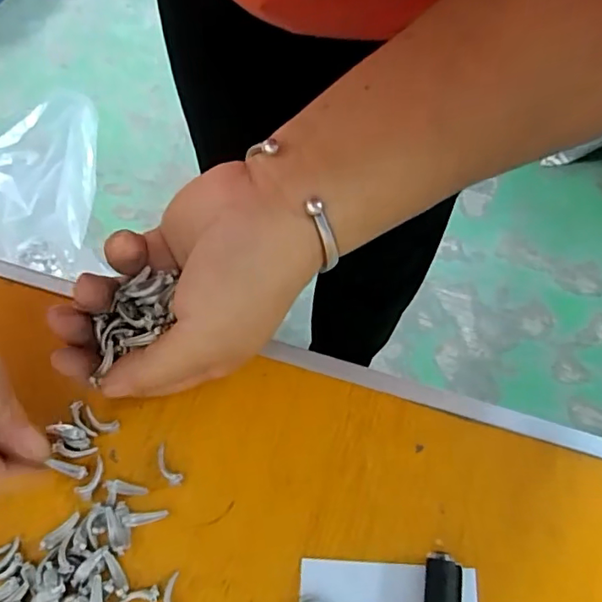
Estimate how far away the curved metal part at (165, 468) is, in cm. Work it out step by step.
Edge pixels: (156, 450), (180, 485)
Actual size: about 1.9 cm
Apparent size = sqrt((180 - 156)^2 + (485 - 450)^2) = 42 px
Focal length: about 520 px
Depth = focal length * actual size / apparent size = 520 * 1.9 / 42 = 23.5 cm
